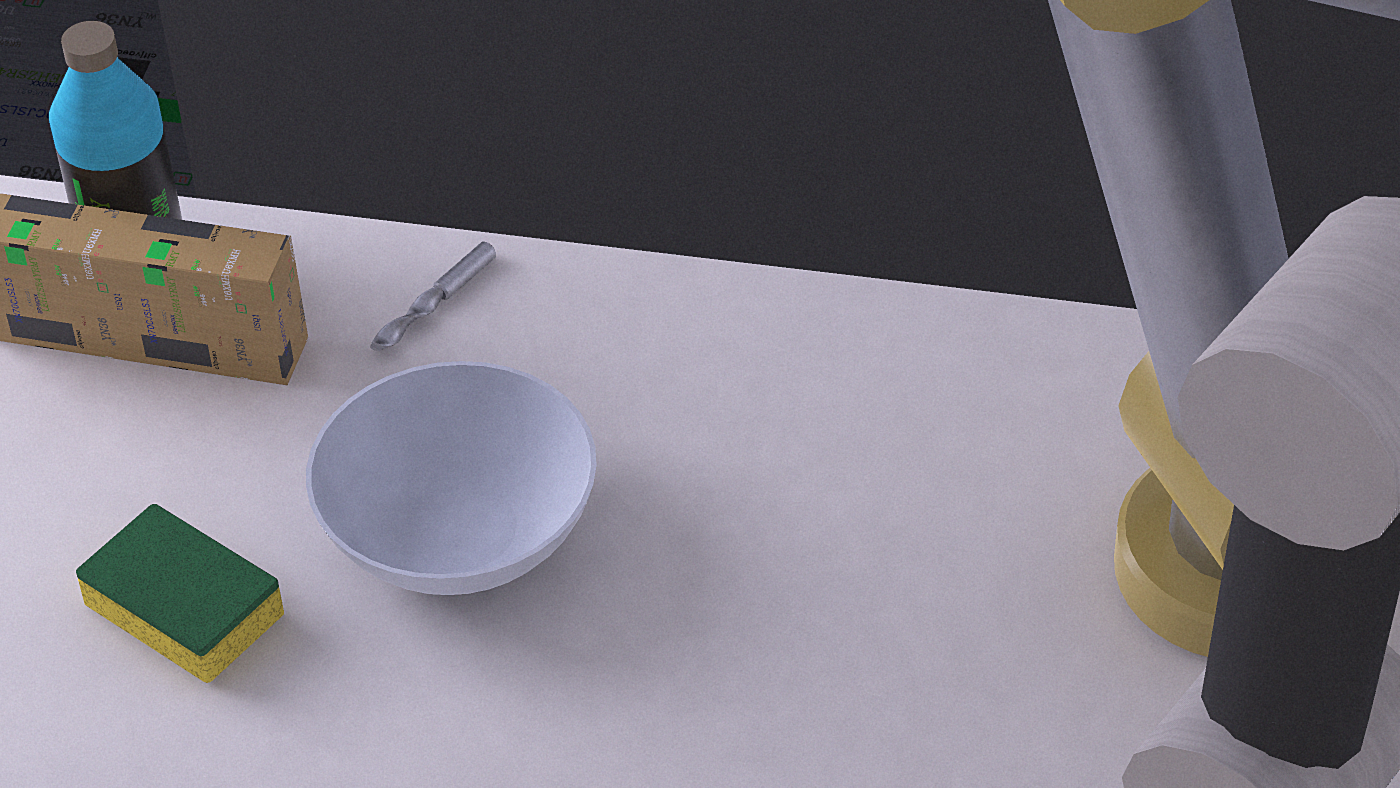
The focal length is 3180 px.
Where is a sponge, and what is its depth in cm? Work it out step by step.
Pixel: (180, 592)
Opposite edges: (106, 543), (255, 640)
Size in pixels = √((255 - 106)² + (640 - 543)²) = 178 px
Actual size ≈ 10.1 cm
Depth = focal length × actual size / size in pixels = 3180 × 10.1 / 178 = 180.4 cm
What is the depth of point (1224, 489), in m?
1.32
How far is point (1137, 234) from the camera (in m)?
1.49
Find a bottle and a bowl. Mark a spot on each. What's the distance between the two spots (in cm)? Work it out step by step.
Bottle: pixel (110, 130), depth ≈ 182.1 cm
Bowl: pixel (451, 476), depth ≈ 180.5 cm
Difference in the image plane ≈ 27.8 cm
Depth difference = 182.1 - 180.5 = 1.6 cm
Distance = √(difference in the image plane² + depth difference²) = √(27.8² + 1.6²) = 27.8 cm
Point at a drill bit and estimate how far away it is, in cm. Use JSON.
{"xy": [436, 294], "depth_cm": 189.9}
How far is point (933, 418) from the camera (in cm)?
183.2
